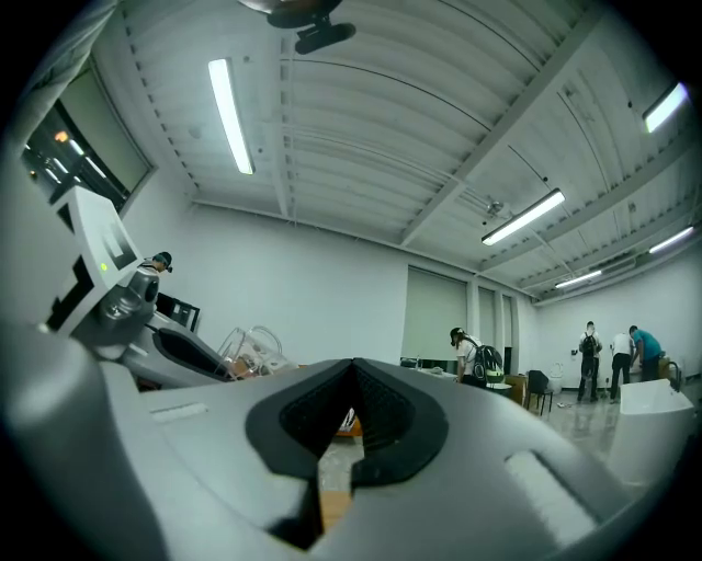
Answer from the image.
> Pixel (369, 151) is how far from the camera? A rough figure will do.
It's roughly 144 cm from the lens.
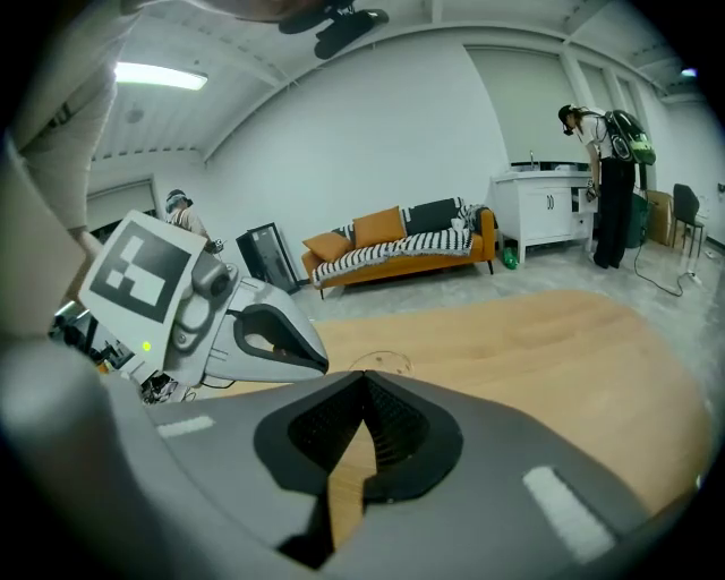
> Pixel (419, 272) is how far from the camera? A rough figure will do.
It's roughly 167 cm from the lens.
